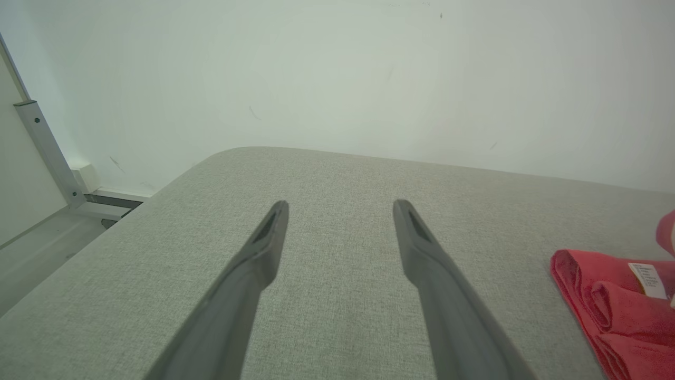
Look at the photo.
[INFO] the garment at (x=600, y=312) z distance from camera: 0.194 metres
[INFO] distance from camera to pixel (x=432, y=29): 0.499 metres
[INFO] 3D distance between the garment at (x=600, y=312) and pixel (x=432, y=29): 0.530 metres
[INFO] pixel (x=127, y=24) distance from viewpoint: 0.571 metres
[INFO] depth of pixel (x=58, y=217): 0.728 metres
